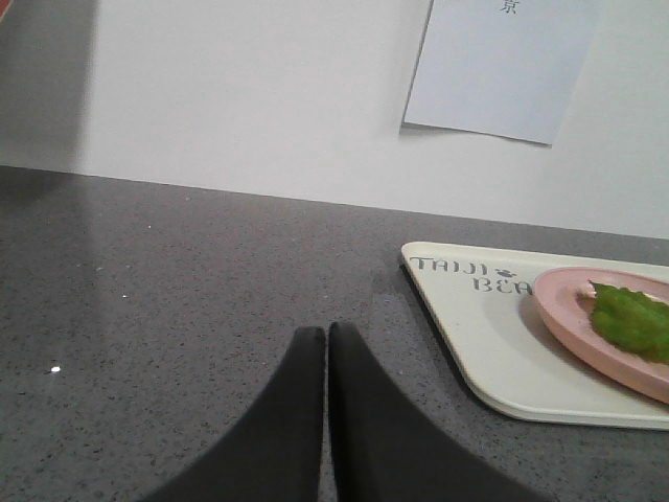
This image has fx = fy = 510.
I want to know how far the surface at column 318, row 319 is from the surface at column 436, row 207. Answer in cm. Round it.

About 37 centimetres

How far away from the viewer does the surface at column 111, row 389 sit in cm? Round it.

About 28 centimetres

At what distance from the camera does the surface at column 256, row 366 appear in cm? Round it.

About 32 centimetres

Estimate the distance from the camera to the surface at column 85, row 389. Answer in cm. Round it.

About 28 centimetres

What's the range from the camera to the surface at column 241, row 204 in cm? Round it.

About 63 centimetres

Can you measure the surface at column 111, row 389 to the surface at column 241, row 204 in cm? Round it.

About 37 centimetres

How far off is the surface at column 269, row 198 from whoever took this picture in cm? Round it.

About 67 centimetres

